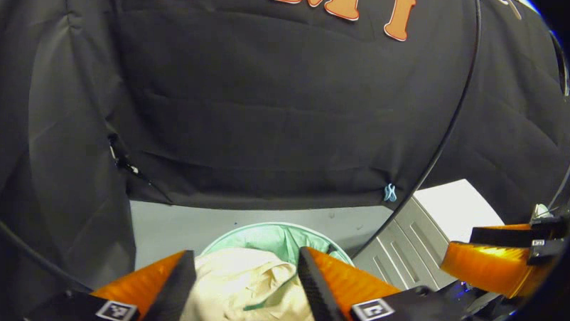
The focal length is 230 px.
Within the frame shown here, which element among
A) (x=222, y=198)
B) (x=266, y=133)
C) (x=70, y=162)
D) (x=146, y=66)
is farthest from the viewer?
(x=222, y=198)

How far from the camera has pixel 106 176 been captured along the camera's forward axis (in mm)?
630

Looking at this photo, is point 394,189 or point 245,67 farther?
point 394,189

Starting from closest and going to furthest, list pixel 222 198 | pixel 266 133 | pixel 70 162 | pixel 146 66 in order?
1. pixel 70 162
2. pixel 146 66
3. pixel 266 133
4. pixel 222 198

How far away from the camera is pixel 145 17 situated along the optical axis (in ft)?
1.419

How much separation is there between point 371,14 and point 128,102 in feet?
2.973

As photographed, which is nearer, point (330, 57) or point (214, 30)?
point (214, 30)

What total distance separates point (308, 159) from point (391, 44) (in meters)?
0.604

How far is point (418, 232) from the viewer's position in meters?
0.486

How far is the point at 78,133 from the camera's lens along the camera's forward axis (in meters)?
0.468

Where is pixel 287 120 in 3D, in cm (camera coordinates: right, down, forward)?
(1.0, -15.2, 75.6)

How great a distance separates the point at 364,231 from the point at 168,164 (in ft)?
3.158

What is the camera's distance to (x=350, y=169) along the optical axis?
975 millimetres

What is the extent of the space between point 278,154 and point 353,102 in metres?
0.355

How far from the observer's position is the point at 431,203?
0.507 meters

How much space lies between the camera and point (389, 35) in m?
0.637

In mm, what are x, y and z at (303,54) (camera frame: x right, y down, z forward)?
(66, -358, 615)

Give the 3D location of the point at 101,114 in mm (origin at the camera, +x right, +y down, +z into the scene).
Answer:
(-619, -179, 573)

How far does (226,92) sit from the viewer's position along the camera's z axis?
2.132ft

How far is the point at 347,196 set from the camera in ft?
3.606

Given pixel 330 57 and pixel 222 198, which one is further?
pixel 222 198

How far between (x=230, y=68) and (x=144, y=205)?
0.806 metres

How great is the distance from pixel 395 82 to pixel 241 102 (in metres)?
0.586
